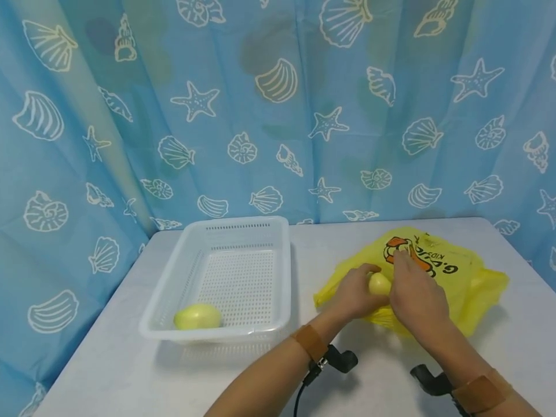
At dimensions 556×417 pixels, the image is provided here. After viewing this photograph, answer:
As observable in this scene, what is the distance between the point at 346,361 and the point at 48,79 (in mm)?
809

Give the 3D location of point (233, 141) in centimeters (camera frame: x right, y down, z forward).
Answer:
(-11.0, -18.2, 71.4)

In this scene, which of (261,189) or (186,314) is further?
(261,189)

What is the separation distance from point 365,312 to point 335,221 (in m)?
0.418

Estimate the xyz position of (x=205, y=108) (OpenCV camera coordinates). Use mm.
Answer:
(-163, -249, 658)

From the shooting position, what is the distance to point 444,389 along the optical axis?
36.6 centimetres

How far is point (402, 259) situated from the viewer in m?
0.471

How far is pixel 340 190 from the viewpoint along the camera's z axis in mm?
795

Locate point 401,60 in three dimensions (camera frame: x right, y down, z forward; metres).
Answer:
(0.252, -0.334, 0.576)

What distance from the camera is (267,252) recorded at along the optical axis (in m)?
0.771

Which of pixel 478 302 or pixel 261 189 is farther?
pixel 261 189

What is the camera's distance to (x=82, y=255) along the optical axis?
64.3 centimetres

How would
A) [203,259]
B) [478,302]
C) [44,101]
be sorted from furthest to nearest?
1. [203,259]
2. [44,101]
3. [478,302]

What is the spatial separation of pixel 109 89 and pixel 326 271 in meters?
0.692

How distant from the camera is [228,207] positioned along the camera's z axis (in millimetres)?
839

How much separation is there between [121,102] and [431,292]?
0.757 m

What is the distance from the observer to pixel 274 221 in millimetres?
752

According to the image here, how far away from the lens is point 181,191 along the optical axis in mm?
824

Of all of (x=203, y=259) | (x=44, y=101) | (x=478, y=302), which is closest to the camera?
(x=478, y=302)

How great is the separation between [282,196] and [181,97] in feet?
1.207

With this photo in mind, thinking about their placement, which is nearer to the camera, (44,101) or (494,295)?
(494,295)

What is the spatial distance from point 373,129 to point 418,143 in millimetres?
120

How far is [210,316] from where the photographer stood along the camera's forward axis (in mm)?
568
